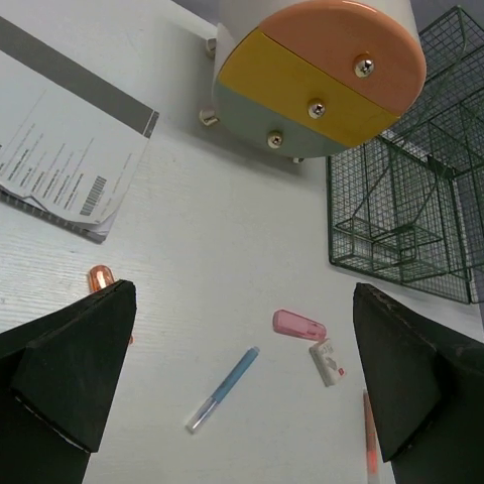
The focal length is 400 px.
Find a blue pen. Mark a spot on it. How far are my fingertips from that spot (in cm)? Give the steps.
Where the fingertips would meet: at (242, 290), depth ≈ 14.9 cm
Blue pen: at (249, 357), depth ≈ 46.6 cm
Forward = object depth − fingertip depth = 46.6 − 14.9 = 31.7 cm
Right of the fingertips ≈ -0.3 cm
Down from the fingertips ≈ 11.5 cm
Total distance = √(forward² + right² + down²) = √(31.7² + (-0.3)² + 11.5²) = 33.7 cm
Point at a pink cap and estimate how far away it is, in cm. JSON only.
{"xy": [289, 323], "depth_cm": 51.0}
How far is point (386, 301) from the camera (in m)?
0.12
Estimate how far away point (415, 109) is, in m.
0.75
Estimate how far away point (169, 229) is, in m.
0.46
